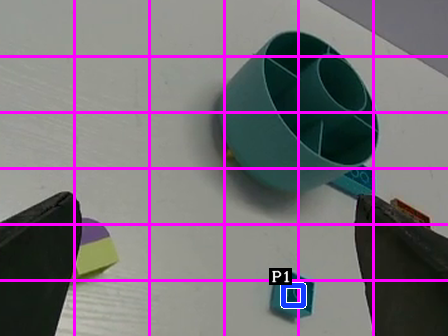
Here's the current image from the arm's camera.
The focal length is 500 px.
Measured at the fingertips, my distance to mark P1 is 12.6in.
